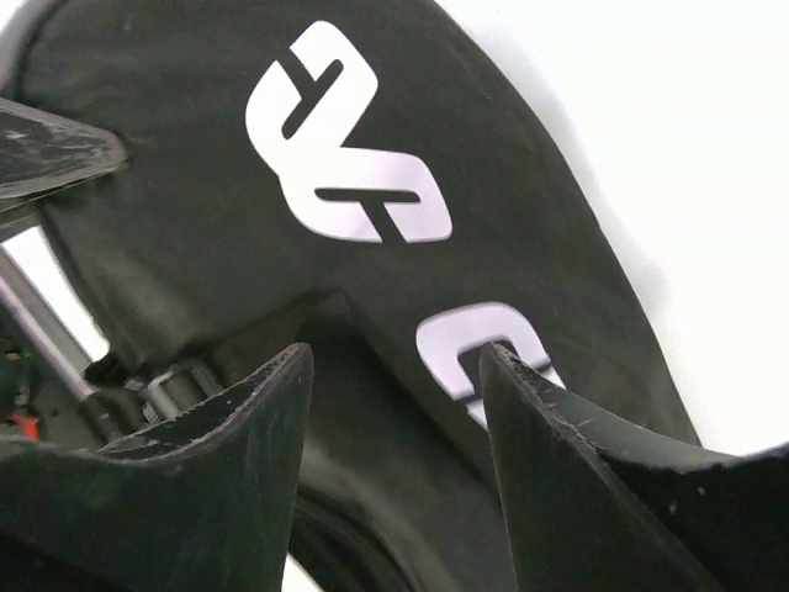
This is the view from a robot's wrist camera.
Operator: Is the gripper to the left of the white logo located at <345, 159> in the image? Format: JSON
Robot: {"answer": false}
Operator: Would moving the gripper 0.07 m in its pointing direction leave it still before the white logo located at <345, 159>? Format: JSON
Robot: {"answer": true}
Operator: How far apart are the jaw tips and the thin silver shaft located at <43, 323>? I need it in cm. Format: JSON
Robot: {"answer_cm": 34.6}
